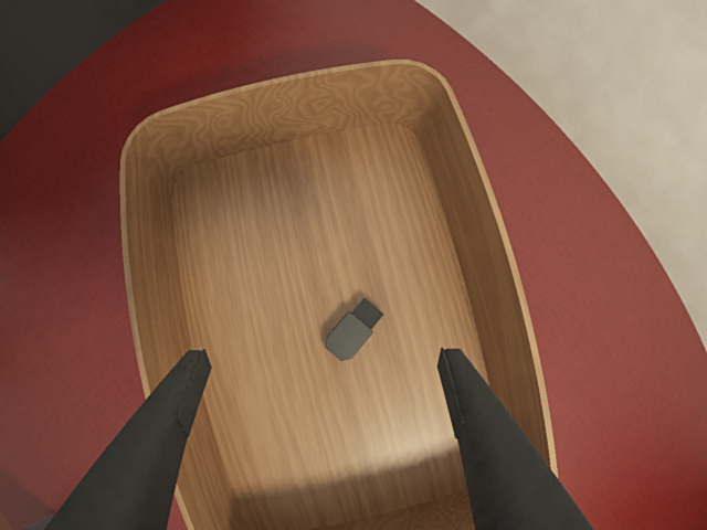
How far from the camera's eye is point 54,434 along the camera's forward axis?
0.744ft

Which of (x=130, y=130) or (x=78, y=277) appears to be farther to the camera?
(x=130, y=130)

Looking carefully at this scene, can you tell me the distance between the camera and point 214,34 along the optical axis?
306 millimetres

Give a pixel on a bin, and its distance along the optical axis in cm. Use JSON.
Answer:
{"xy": [285, 264], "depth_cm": 26.3}

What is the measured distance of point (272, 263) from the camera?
0.26 m

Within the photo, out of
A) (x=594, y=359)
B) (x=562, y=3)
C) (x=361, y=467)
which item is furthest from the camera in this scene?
(x=562, y=3)

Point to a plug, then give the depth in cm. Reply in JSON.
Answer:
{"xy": [352, 330], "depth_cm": 24.5}

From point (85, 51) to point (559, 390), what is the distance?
0.69 m

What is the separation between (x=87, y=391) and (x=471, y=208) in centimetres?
33.7

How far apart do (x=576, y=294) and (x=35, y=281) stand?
497 millimetres

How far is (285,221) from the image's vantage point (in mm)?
269

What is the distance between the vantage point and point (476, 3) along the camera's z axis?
1.556ft

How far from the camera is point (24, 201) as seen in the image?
26.4 cm

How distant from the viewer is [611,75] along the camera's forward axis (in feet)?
1.23

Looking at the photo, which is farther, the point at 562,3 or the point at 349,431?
the point at 562,3

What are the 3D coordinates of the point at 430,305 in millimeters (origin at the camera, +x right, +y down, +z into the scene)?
(57, 30, 263)

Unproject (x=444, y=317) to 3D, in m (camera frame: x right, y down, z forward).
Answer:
(0.068, 0.039, 0.261)

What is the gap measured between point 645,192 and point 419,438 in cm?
53.9

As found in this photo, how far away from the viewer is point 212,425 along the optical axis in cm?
23.8
